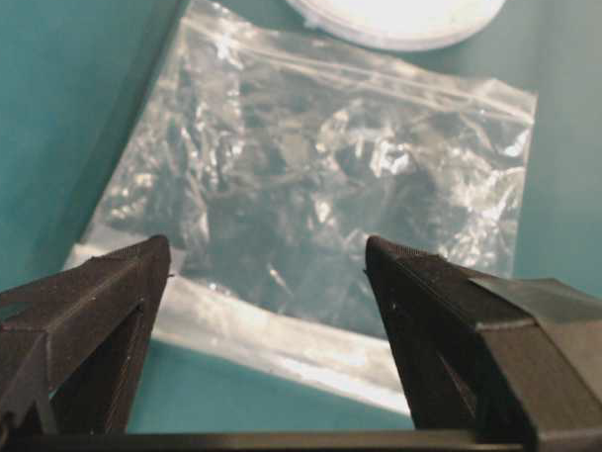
What's the range from the camera to the bag at (321,173)? Don't guess: give 'none' if it isn't shown. The bag at (321,173) sits about 0.380 m away.
Quick one: depth of the point at (559,151)? Maybe 0.411 m.
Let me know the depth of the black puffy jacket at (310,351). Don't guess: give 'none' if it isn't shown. none
The point at (483,62) is how far from the camera? Around 0.436 m.
